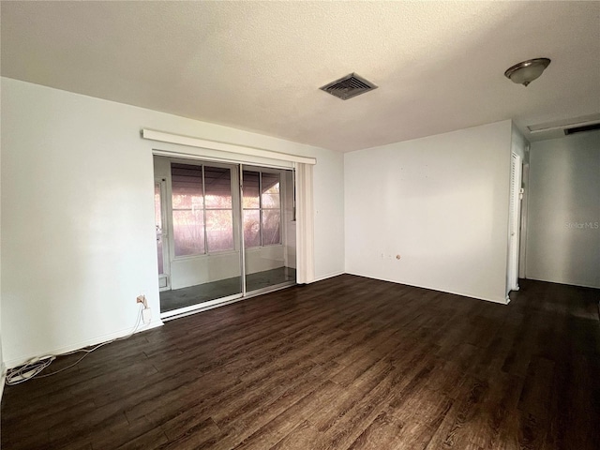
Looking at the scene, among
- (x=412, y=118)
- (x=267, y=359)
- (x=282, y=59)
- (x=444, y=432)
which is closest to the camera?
(x=444, y=432)

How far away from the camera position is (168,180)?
4469 mm

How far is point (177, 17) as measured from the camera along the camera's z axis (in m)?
1.55

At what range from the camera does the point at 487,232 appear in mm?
3719

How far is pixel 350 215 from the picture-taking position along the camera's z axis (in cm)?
549

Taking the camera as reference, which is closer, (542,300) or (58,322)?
(58,322)

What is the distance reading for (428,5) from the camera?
1469mm

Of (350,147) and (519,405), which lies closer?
(519,405)

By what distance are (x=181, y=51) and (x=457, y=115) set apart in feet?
10.7

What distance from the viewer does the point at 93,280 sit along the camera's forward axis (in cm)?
264

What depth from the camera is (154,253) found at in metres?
3.07

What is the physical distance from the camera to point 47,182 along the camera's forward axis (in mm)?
2393

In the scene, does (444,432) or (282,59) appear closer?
(444,432)

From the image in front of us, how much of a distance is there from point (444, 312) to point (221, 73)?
3.79 meters

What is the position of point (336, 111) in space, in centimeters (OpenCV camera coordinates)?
(44, -138, 306)

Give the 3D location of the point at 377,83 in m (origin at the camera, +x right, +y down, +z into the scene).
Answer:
(0.73, -1.32, 2.37)

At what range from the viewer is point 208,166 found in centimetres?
477

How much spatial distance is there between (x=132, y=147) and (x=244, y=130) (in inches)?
59.4

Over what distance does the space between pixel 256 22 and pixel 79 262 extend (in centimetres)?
274

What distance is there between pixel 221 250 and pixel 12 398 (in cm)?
343

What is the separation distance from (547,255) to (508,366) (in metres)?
3.77

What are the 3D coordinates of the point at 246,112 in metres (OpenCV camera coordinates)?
(-0.65, -1.36, 3.07)

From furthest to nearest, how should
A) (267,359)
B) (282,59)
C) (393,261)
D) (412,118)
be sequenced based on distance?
1. (393,261)
2. (412,118)
3. (267,359)
4. (282,59)
